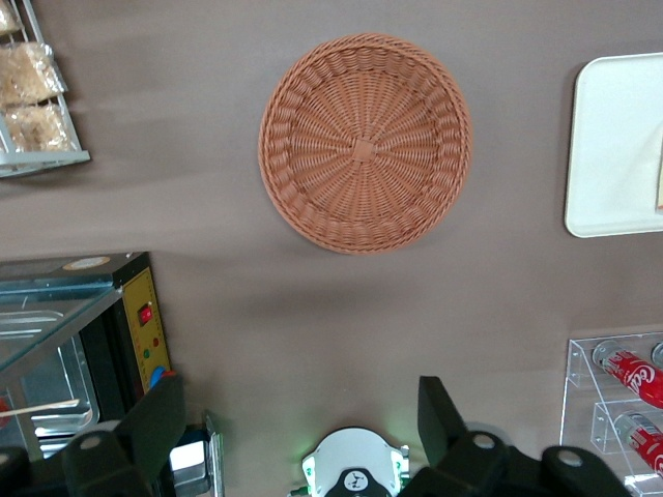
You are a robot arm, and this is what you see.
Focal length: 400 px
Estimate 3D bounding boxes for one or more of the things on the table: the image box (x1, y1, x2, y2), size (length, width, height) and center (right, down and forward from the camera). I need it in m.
- round wicker basket: [259, 33, 471, 254]; [0.282, 0.281, 0.060]; [0.047, -0.140, 0.576] m

